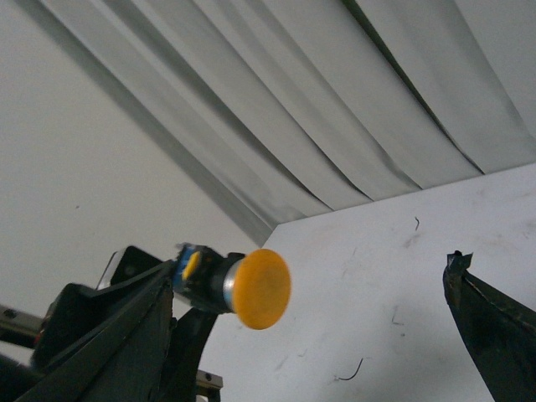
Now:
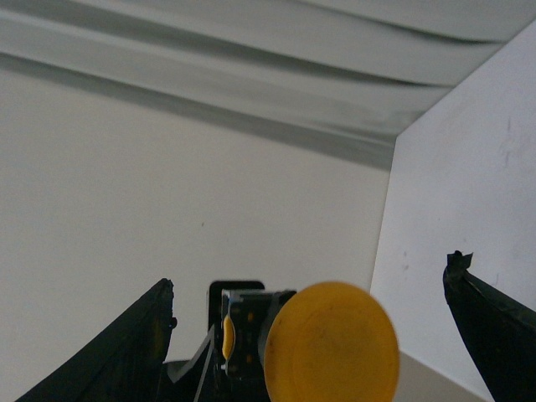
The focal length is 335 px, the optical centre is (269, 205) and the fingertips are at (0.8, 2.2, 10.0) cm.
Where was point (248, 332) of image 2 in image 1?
[204, 267]
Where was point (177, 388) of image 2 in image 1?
[87, 302]
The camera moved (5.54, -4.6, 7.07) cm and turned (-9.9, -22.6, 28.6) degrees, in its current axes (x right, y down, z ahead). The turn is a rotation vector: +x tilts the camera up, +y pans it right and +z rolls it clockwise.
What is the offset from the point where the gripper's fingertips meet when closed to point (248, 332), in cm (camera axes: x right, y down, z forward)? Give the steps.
In image 1: (204, 267)
Lens distortion: small
Corrected for the turn = (204, 267) rotated by (9.9, 22.6, -28.6) degrees = (356, 201)
Disparity in y = 201 − 332 = -131 px
Pixels from centre = 201 − 205 = -4 px
Depth = (focal length × move down − pixels from centre × move ahead) ÷ disparity = (335 × (-4.6) − (-4) × 7.07) ÷ (-131) = (-1541 − (-28.28)) ÷ (-131) = -1512.72 ÷ (-131) = 11.5 cm
Right of the camera = (x − centre x) × depth ÷ focal length = (248 − 269) × 11.5 ÷ 335 = -0.7 cm
Down from the camera = (y − centre y) × depth ÷ focal length = (332 − 205) × 11.5 ÷ 335 = 4.4 cm
Offset = (right, down, depth) − fingertips = (-0.7, 4.4, 11.5) − (0.8, 2.2, 10.0) = (-1.5, 2.2, 1.5) cm
Would the fingertips close on that exact spot? no
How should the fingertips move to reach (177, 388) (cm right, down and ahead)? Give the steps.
In image 1: (87, 302)
Lens distortion: small
Corrected for the turn = (87, 302) rotated by (9.9, 22.6, -28.6) degrees = (278, 272)
Disparity in y = 272 − 388 = -116 px
Pixels from centre = 272 − 205 = 67 px
Depth = (focal length × move down − pixels from centre × move ahead) ÷ disparity = (335 × (-4.6) − 67 × 7.07) ÷ (-116) = (-1541 − 473.69) ÷ (-116) = -2014.69 ÷ (-116) = 17.4 cm
Right of the camera ≈ -4.8 cm
Down from the camera ≈ 9.7 cm
Offset = (right, down, depth) − fingertips = (-4.8, 9.7, 17.4) − (0.8, 2.2, 10.0) = (-5.6, 7.5, 7.4) cm
Would the fingertips close on that exact spot? no
